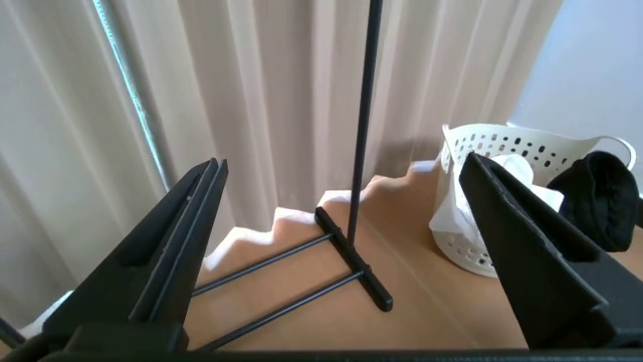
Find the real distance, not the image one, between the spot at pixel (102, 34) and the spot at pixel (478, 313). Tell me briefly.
Best guess: 41.4 inches.

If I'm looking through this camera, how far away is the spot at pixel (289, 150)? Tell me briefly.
Its depth is about 37.8 inches.

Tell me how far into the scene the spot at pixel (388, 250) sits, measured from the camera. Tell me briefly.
That's 40.9 inches.

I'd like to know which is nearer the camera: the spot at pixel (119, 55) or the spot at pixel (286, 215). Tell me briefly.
The spot at pixel (119, 55) is in front.

